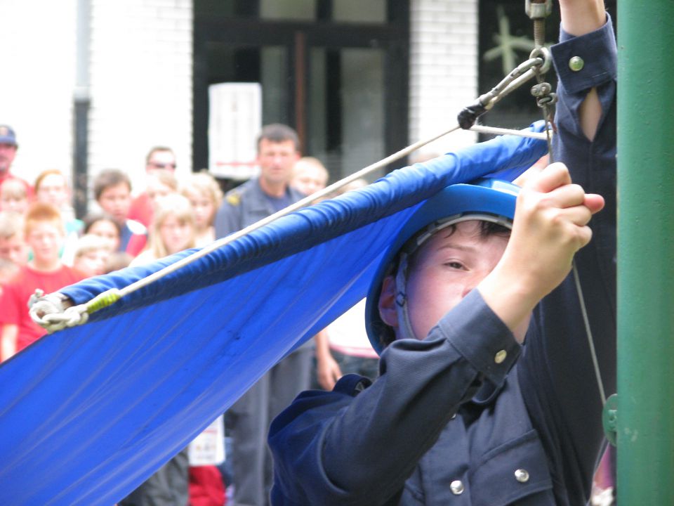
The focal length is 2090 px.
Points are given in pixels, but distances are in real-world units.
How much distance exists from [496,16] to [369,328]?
537 inches

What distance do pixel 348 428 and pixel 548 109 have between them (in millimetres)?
633

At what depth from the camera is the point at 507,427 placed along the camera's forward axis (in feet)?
11.7

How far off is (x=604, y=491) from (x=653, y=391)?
21.8 ft

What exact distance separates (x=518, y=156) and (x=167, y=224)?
5.94 m

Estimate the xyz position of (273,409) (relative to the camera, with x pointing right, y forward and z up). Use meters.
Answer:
(-0.31, 10.20, -0.76)

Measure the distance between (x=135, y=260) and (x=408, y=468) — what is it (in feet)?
22.4

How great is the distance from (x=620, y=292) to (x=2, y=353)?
617cm

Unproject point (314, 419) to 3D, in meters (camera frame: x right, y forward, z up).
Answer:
(-0.04, 3.47, -0.28)

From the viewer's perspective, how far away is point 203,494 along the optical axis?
32.6ft

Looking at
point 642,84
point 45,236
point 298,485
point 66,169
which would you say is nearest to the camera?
point 642,84

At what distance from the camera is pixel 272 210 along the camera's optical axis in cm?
1087

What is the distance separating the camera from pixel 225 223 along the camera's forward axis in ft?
34.8

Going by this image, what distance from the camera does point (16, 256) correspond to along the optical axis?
9.45 metres

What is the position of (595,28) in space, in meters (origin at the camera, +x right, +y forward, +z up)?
(0.40, 3.25, 0.35)

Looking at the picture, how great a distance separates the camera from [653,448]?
2.75 m

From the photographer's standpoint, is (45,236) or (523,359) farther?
(45,236)

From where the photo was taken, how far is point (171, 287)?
2899 mm

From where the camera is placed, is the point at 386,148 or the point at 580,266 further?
the point at 386,148

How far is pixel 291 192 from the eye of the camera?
1127 centimetres

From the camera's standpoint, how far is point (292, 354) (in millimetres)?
9951

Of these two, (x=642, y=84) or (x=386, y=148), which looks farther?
(x=386, y=148)

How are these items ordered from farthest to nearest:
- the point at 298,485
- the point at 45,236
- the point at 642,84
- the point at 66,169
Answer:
the point at 66,169 > the point at 45,236 > the point at 298,485 > the point at 642,84
